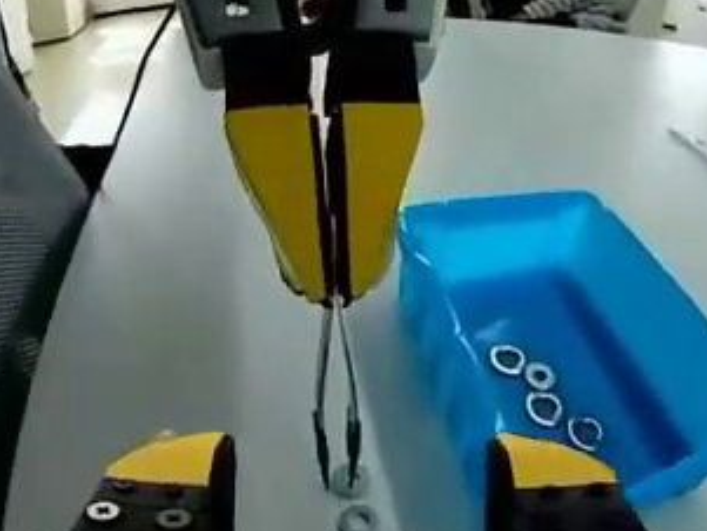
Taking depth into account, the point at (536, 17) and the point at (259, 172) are 2.3 metres apart.
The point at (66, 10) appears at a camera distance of 3.2 metres.
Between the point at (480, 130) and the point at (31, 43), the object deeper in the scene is the point at (31, 43).
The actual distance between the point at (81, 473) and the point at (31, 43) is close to 4.0 metres.
